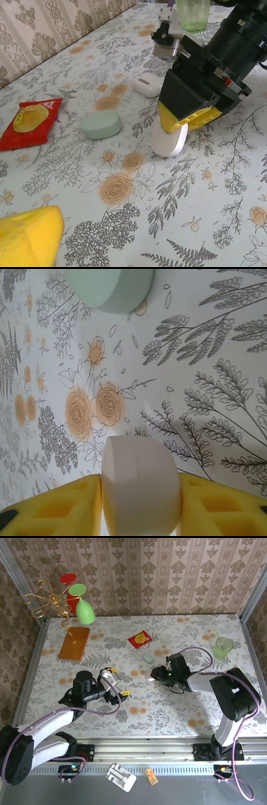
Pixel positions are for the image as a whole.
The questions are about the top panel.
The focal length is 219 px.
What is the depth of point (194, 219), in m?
0.228
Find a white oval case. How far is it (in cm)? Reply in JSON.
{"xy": [169, 143], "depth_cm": 26.7}
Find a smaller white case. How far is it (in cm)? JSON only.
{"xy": [148, 85], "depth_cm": 36.8}
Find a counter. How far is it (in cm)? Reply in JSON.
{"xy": [236, 185], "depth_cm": 24.7}
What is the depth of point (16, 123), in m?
0.355
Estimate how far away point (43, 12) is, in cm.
51.9
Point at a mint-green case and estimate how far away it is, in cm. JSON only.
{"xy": [100, 124], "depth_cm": 31.4}
